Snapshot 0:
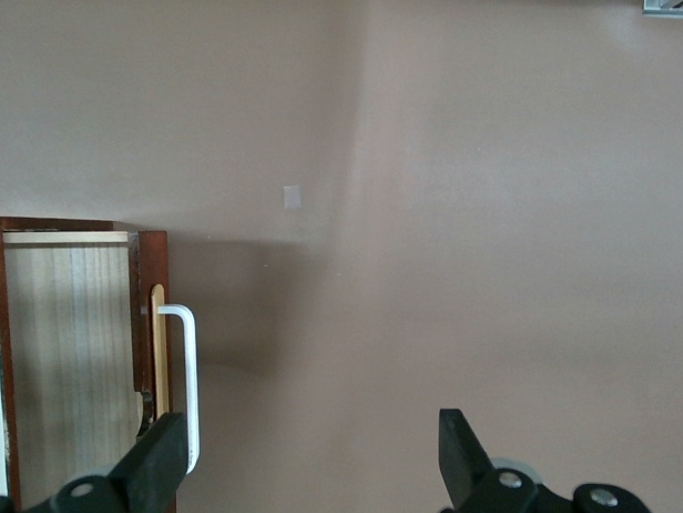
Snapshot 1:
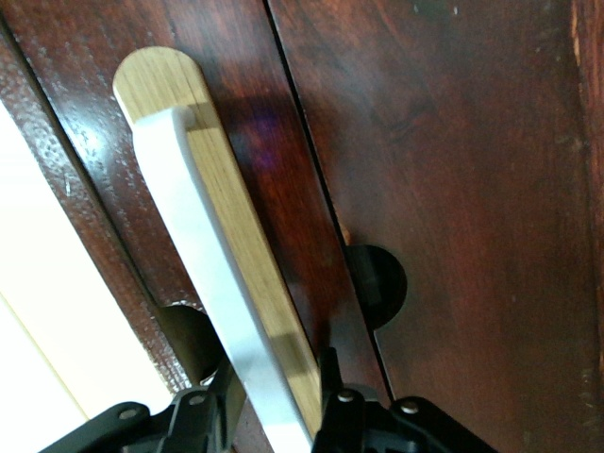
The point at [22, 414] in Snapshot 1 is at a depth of 16.8 cm.
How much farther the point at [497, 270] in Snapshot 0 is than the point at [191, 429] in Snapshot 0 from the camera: 16.0 cm.
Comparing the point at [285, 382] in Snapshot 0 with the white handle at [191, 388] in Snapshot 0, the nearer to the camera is the white handle at [191, 388] in Snapshot 0.
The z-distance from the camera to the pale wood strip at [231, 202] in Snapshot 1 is 13.5 cm.
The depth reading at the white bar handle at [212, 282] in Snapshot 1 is 11.2 cm.
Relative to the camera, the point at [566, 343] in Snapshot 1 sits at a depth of 17.0 cm.
